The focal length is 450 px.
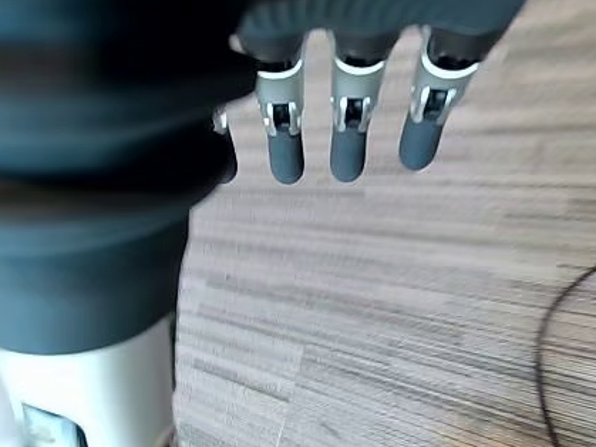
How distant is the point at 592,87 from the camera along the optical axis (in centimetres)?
69.8

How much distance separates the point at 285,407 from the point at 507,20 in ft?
2.334

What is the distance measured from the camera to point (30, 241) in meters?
0.048

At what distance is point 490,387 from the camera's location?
603mm

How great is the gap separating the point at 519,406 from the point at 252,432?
1.330ft

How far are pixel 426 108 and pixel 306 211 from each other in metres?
0.691

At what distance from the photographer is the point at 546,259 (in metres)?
0.633

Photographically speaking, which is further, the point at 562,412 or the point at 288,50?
the point at 562,412

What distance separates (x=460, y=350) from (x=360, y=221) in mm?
265

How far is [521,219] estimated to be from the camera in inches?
26.28

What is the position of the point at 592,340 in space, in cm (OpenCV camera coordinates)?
(36.3, 14.7, 57.7)

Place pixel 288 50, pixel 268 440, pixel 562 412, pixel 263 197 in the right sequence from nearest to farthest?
1. pixel 288 50
2. pixel 562 412
3. pixel 268 440
4. pixel 263 197

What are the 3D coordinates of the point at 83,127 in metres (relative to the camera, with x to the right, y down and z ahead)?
(-0.022, -0.010, 0.046)

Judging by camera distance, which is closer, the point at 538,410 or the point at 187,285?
the point at 538,410

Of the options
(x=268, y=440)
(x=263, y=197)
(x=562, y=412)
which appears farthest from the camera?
(x=263, y=197)

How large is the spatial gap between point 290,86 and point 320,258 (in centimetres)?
67.1

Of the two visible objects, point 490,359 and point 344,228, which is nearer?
point 490,359

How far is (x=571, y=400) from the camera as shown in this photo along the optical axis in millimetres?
562

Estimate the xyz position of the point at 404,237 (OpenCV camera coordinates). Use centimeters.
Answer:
(17.1, 2.3, 73.8)

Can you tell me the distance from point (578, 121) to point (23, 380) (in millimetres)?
779

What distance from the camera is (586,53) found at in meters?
0.722

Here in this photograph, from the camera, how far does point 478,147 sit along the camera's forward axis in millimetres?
742

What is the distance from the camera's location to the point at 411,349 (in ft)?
2.179
